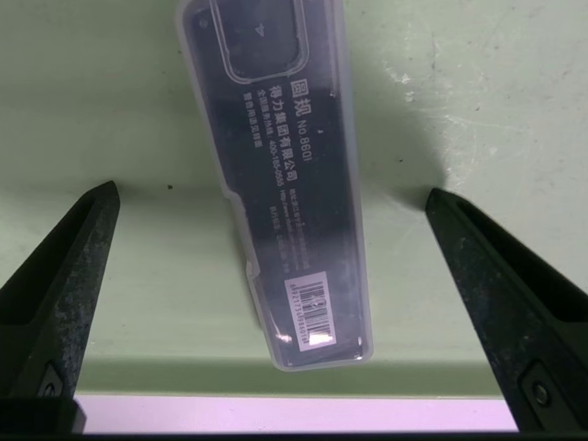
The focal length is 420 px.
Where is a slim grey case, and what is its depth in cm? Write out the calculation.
Location: (291, 191)
Opposite edges: (221, 179), (357, 165)
Apparent span = √((357 - 221)² + (179 - 165)²) = 137 px
True span ≈ 3.5 cm
Depth = focal length × true span / apparent span = 420 × 3.5 / 137 = 10.7 cm
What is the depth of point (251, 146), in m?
0.103
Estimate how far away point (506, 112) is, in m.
0.112
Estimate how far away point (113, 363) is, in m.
0.169
